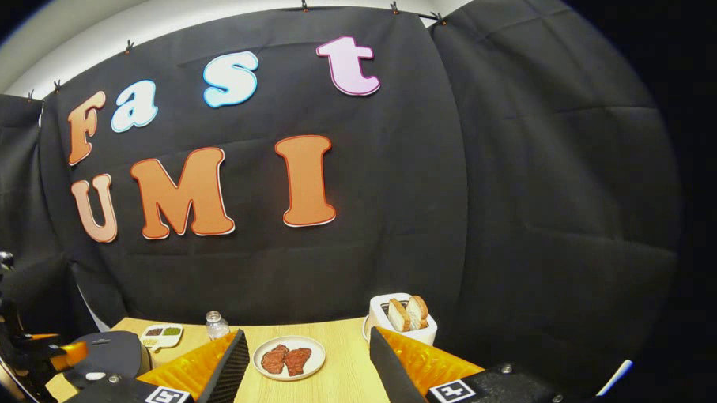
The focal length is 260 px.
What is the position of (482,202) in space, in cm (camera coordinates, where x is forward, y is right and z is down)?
(85.8, 46.5, -0.4)

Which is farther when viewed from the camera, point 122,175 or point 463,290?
point 463,290

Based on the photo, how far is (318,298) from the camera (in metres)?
0.811

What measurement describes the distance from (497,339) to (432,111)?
3.160 feet

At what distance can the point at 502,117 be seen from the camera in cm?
72.5

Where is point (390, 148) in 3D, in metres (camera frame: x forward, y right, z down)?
(0.832, 0.111, -0.199)

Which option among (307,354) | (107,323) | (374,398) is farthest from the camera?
(107,323)

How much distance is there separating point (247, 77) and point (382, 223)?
0.720 metres

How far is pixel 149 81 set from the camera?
58.5cm

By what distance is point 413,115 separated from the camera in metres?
0.844

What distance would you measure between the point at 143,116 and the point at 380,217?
93.5 cm

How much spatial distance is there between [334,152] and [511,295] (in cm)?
80.5

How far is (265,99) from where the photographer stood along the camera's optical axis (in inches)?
28.05

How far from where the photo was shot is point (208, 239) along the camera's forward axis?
2.301 feet

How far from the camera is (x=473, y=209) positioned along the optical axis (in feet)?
2.958

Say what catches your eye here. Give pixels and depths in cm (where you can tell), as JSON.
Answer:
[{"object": "toaster", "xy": [417, 337]}, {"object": "plate", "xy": [288, 359], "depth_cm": 52.2}]

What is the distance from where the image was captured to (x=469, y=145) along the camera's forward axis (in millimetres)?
893
